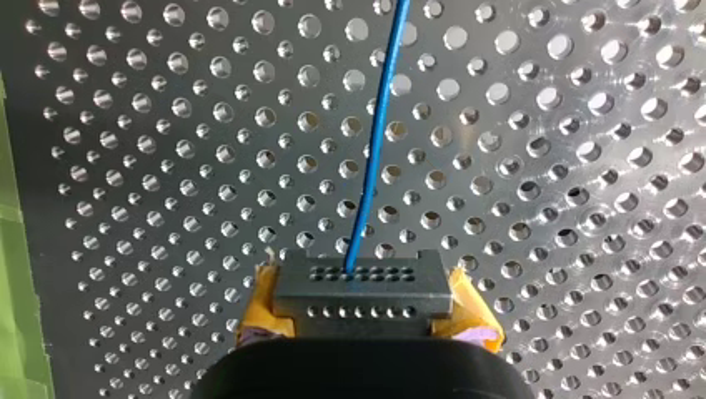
Which is farther out, point 12,276 or point 668,25?
point 12,276

Which is farther out, point 275,155 or point 573,67?
point 275,155

Which is farther out, the grey connector seen at 362,288 or point 27,73?
point 27,73

Which is farther out, point 468,208 or point 212,341?
point 212,341

what's the real distance point 668,25 to point 468,208
I need it in inches.
4 inches

